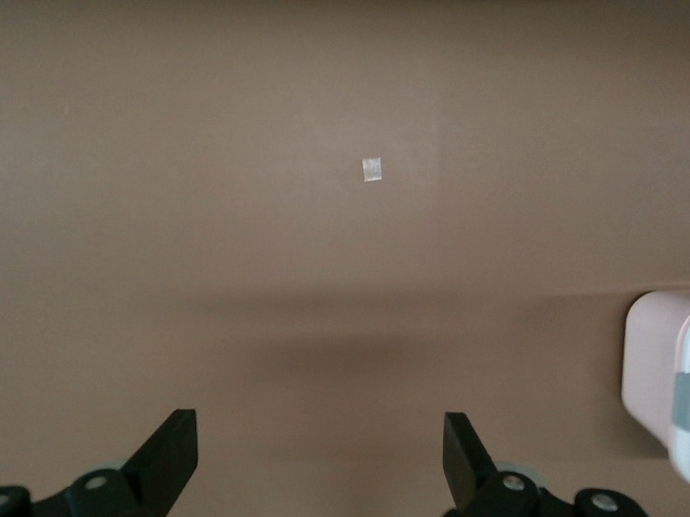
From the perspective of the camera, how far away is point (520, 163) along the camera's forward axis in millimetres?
553

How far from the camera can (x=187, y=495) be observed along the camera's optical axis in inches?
24.55

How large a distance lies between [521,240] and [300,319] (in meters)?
0.322

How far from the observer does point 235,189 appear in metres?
0.554

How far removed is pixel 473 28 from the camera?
0.527 m

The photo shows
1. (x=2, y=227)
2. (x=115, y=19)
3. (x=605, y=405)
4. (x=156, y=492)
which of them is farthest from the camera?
(x=605, y=405)

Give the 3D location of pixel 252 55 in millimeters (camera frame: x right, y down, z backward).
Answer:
(-122, -265, -529)

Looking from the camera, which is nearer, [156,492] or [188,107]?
[156,492]

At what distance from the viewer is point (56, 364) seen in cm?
59.0

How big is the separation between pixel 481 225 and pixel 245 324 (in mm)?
352

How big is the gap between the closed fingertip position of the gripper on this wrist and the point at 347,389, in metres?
0.451

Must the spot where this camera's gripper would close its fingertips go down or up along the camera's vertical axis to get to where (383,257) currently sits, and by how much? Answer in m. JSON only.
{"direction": "up", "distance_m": 0.069}

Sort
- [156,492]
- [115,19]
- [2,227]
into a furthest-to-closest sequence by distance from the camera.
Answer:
[2,227] > [115,19] > [156,492]

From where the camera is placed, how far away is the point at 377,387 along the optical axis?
0.599 meters

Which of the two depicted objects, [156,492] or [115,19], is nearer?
[156,492]

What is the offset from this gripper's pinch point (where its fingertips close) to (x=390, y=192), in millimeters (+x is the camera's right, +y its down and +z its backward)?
(67, -157, -393)

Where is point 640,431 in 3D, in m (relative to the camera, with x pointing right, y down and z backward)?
(0.433, 0.249, -0.612)

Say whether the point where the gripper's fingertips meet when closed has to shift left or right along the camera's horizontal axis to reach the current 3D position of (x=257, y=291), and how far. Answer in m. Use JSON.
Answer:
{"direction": "left", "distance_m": 0.115}

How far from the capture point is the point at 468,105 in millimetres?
542

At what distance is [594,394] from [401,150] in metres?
0.452

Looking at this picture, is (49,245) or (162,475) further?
(49,245)

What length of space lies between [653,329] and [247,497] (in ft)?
1.997

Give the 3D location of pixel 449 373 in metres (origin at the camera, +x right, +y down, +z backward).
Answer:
(0.144, 0.158, -0.597)

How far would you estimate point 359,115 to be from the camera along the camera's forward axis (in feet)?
1.778

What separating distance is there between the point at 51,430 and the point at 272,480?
0.331m

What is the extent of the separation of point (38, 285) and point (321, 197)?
0.411 metres

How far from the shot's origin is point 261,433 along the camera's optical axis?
0.608 meters
